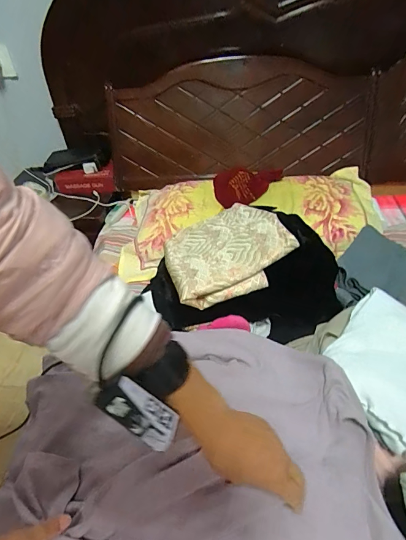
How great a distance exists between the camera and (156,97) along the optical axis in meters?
1.05

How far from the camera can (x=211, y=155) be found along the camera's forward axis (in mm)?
1159

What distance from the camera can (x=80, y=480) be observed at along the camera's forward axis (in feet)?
1.65

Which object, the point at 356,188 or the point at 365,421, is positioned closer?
the point at 365,421

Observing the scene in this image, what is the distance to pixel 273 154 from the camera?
1133 millimetres

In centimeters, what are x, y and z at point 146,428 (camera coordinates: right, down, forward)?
(-4.6, 12.9, 28.4)

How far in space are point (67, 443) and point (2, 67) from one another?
1214mm

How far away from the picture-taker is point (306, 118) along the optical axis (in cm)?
111.0

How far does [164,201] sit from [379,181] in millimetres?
732

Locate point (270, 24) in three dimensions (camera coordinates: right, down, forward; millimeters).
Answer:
(197, -717, 1019)

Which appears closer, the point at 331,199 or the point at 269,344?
the point at 269,344

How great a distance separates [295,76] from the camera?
105.4 cm

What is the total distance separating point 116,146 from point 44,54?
364 millimetres

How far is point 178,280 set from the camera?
0.67 m

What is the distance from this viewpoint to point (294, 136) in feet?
3.72

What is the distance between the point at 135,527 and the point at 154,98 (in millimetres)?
1046

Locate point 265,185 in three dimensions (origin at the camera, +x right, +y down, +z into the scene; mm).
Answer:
(184, -247, 1025)

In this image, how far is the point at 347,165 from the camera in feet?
3.77

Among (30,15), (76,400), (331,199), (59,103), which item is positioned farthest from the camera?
(59,103)

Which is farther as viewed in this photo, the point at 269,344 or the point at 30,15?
the point at 30,15

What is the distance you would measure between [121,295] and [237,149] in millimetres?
978

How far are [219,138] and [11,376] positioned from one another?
1.15m

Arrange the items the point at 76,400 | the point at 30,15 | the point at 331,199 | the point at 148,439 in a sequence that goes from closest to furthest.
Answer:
the point at 148,439 → the point at 76,400 → the point at 331,199 → the point at 30,15
